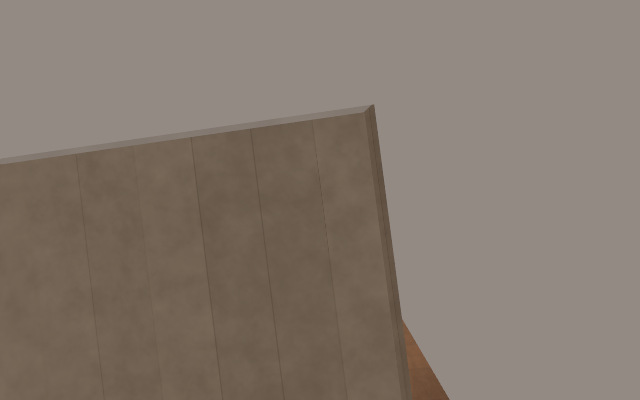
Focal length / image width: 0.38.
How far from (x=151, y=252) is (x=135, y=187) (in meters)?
0.33

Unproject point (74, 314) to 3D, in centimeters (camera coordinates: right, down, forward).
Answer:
(-122.9, 57.3, 126.9)

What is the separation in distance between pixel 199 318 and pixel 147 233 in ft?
1.61

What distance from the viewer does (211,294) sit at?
1.23 metres

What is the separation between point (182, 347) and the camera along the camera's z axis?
4.066 ft

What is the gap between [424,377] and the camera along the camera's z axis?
118.99 inches

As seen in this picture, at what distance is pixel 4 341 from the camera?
1.29 m

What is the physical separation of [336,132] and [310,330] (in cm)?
95.0

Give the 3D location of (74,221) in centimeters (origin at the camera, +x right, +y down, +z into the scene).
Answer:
(-123.1, 10.8, 127.1)

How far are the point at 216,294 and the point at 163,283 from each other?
0.27m

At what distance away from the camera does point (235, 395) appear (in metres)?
1.22

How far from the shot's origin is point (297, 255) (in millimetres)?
1212

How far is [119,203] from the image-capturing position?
1.26m

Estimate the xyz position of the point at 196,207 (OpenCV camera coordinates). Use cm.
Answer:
(-60.4, 3.7, 123.9)

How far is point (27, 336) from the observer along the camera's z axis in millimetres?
1281

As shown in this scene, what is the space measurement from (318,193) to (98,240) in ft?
3.69

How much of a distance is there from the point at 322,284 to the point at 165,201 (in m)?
0.87

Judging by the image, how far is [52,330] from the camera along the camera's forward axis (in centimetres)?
127.4
